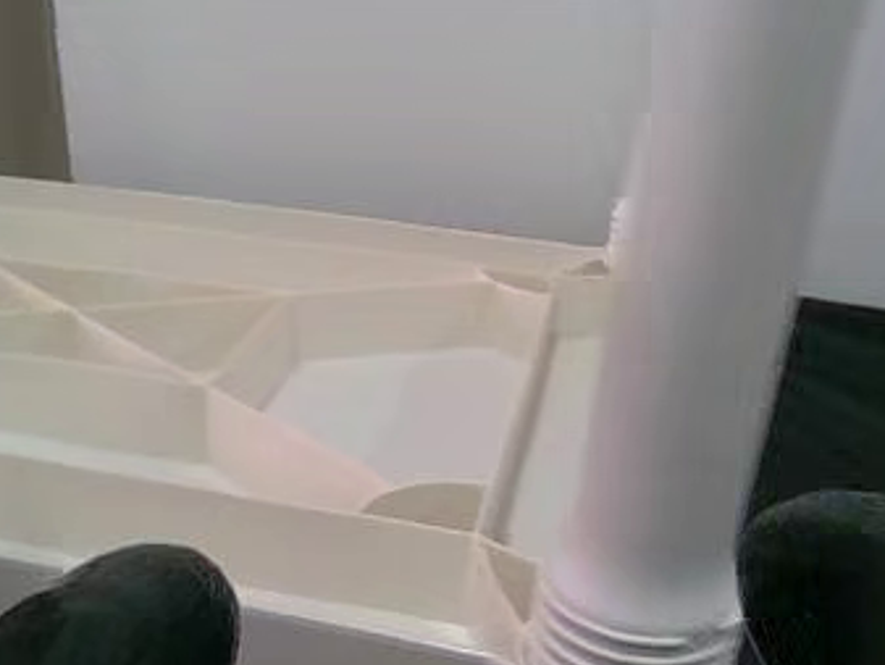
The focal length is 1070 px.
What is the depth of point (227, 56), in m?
0.549
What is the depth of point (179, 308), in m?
0.391
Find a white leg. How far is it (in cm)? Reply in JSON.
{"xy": [636, 634], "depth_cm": 18.8}
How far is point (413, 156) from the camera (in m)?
0.558
